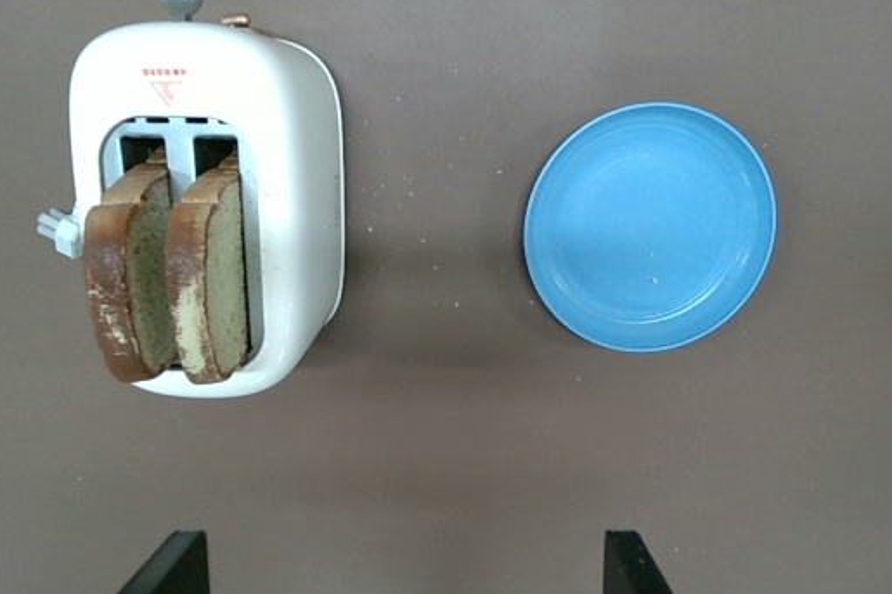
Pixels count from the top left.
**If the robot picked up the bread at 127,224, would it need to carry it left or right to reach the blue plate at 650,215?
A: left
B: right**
B: right

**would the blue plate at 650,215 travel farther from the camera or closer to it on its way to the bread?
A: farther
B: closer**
B: closer

